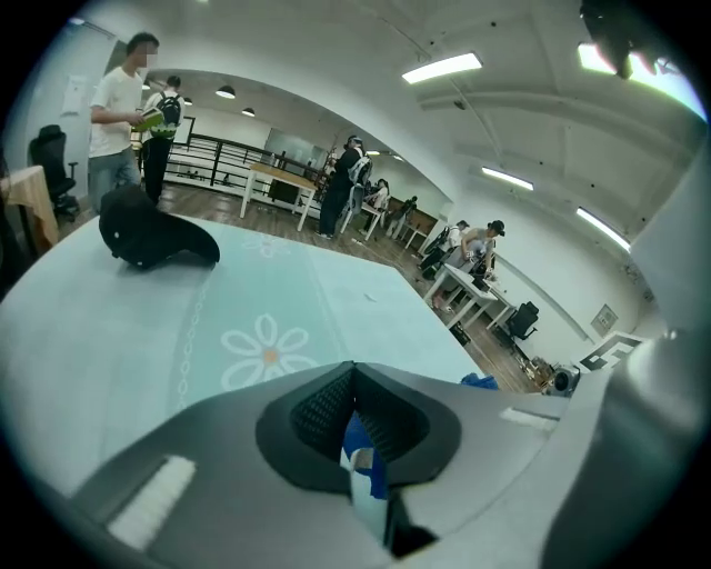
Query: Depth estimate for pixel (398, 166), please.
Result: Approx. 577.9 cm.
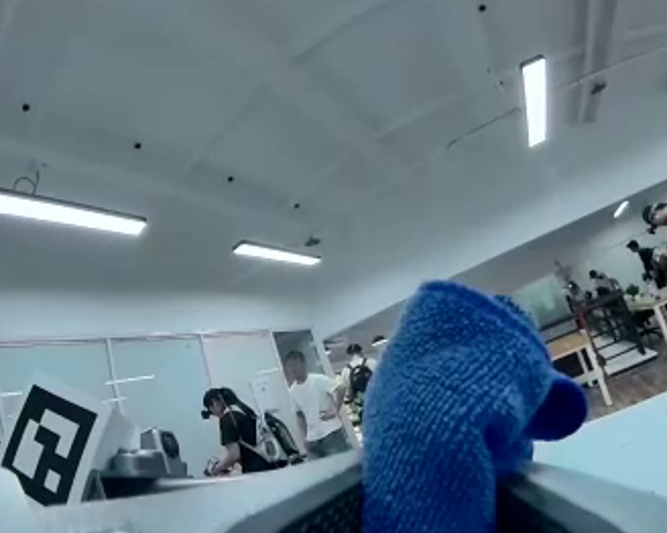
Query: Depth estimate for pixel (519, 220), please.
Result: Approx. 361.3 cm.
